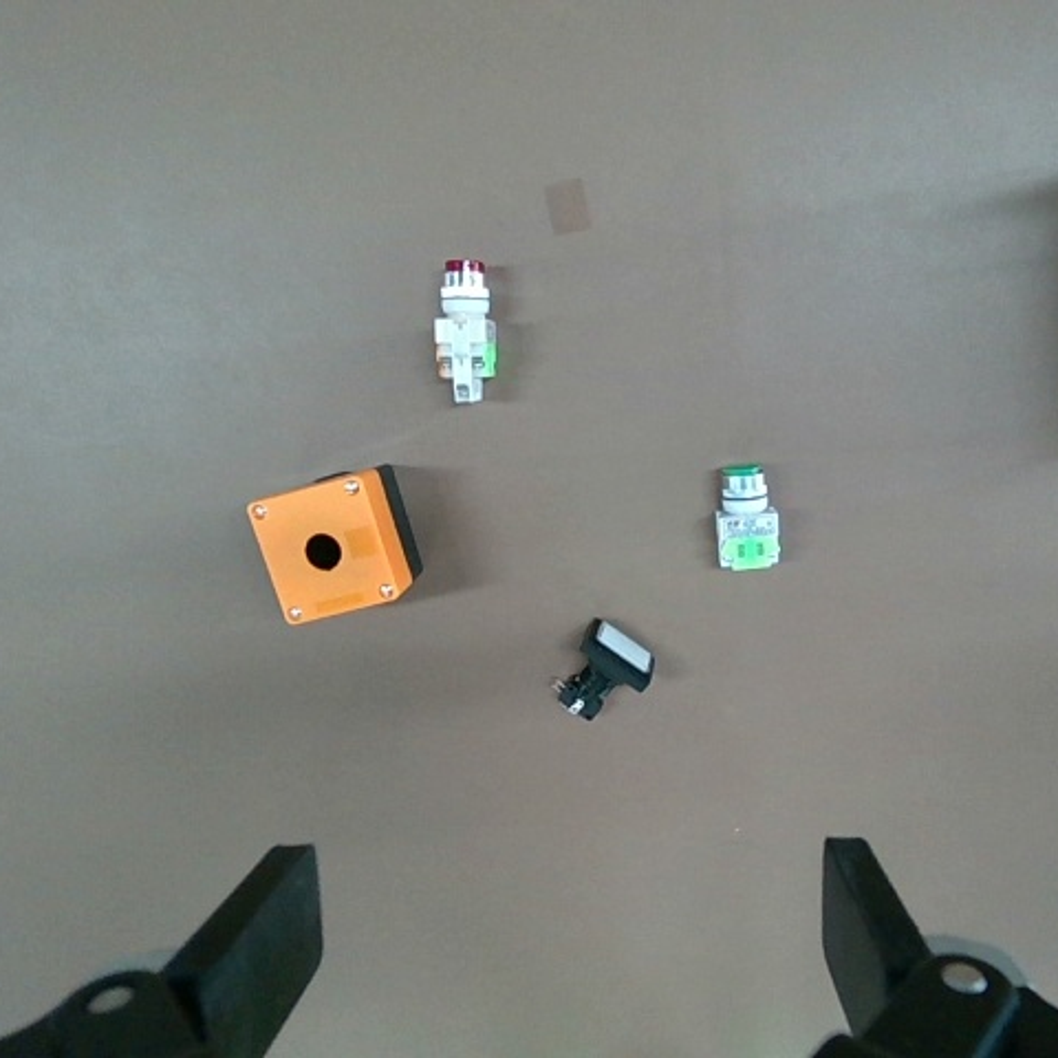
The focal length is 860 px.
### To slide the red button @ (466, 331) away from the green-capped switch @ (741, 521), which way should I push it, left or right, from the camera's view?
Left.

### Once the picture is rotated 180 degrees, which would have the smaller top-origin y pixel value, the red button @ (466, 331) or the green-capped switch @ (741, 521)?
The green-capped switch.

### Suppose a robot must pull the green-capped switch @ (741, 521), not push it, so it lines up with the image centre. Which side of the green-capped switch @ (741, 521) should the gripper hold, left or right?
Left.

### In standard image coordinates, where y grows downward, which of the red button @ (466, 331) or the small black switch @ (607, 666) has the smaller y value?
The red button.

